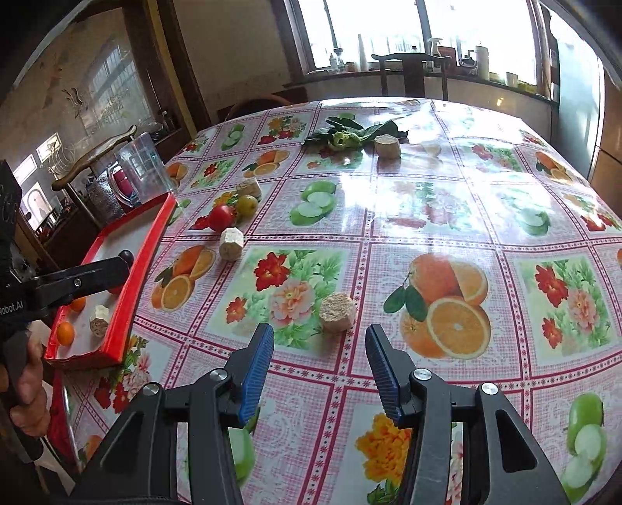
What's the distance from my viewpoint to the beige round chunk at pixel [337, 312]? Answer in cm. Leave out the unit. 14.3
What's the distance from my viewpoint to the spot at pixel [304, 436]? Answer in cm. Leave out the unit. 11.1
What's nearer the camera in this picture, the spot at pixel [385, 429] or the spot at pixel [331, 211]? spot at pixel [385, 429]
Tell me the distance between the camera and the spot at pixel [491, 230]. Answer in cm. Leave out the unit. 18.2
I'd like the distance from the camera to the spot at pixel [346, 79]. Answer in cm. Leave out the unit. 117.0
